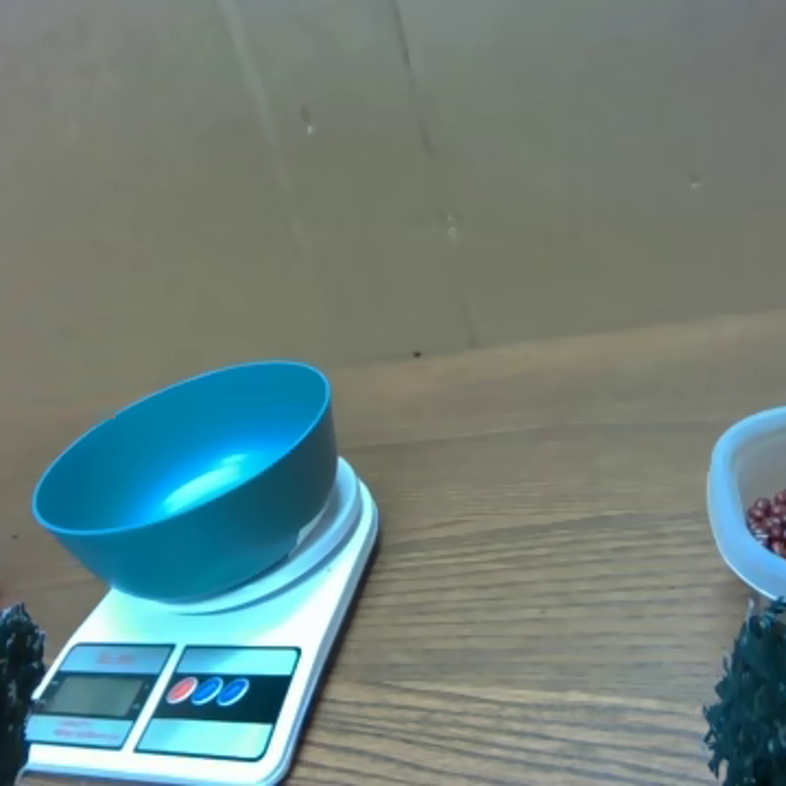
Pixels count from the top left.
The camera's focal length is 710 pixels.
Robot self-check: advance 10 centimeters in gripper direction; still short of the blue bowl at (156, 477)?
yep
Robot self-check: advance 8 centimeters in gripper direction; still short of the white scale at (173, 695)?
yep
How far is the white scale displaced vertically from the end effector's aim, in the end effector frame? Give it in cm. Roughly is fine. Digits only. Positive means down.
+20
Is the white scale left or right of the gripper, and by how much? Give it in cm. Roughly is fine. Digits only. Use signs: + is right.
-10
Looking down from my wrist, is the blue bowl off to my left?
yep
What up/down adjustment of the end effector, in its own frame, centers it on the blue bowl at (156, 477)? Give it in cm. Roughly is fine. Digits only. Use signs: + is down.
+17
